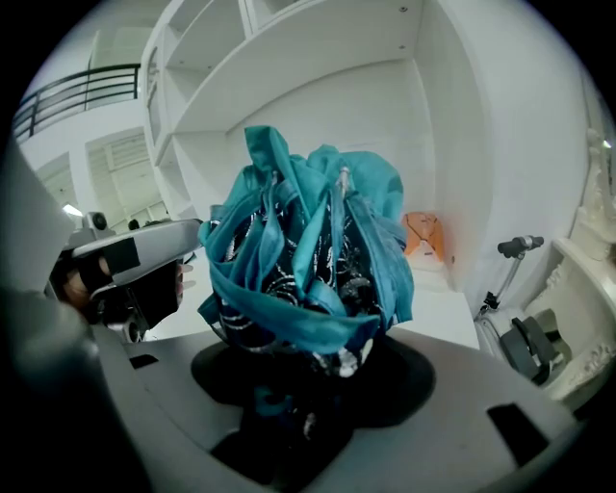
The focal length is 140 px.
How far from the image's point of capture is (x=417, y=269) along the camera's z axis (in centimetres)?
25.6

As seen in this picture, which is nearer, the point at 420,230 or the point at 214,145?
the point at 420,230

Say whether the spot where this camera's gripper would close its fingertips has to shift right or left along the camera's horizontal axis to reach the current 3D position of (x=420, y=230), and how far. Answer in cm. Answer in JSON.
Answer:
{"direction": "right", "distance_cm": 24.7}

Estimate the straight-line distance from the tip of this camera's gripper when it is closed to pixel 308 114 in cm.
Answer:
53.3

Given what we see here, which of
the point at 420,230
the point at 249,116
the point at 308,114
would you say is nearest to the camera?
the point at 420,230

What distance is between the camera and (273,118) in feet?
1.33

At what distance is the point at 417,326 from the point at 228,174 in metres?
0.76

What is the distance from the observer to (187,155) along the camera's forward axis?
376 millimetres

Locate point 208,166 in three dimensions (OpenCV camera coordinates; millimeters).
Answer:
(-395, -314, 454)

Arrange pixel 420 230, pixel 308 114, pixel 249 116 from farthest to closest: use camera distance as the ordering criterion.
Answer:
pixel 249 116
pixel 308 114
pixel 420 230

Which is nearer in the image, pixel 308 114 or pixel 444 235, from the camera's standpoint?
pixel 444 235

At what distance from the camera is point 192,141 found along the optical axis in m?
0.37

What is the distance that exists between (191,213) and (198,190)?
0.10 m

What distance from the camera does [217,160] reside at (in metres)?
0.48

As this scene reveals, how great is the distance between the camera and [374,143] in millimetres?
338

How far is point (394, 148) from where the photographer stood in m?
0.32

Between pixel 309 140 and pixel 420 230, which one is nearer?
pixel 420 230

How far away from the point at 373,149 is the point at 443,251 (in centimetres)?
32.1

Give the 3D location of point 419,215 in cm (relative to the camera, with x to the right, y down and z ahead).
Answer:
(26.9, -7.9, 30.8)

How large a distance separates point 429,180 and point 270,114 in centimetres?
55.6

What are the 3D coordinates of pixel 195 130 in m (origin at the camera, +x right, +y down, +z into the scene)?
(-0.424, -0.432, 0.368)

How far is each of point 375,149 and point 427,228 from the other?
0.26m

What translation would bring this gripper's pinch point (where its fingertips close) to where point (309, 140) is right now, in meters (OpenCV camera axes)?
(0.004, -0.396, 0.299)

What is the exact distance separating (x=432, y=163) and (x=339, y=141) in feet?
0.89

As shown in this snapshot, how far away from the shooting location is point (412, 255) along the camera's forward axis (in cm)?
24.5

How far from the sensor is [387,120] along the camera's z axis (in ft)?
0.95
